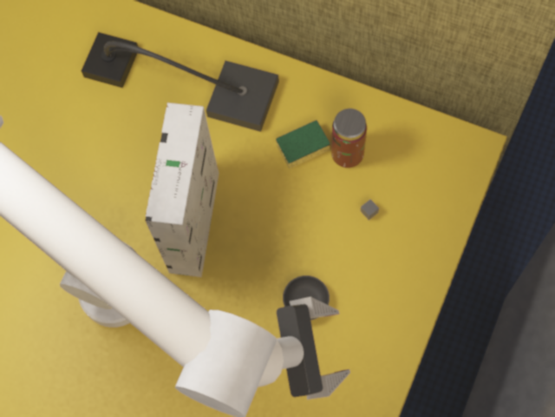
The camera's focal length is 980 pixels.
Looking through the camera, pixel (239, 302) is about 174 cm away.
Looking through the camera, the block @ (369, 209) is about 177 cm away.
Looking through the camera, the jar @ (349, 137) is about 171 cm away.
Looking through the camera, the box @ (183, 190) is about 153 cm away.
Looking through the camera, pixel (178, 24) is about 195 cm away.
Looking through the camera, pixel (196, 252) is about 167 cm away.
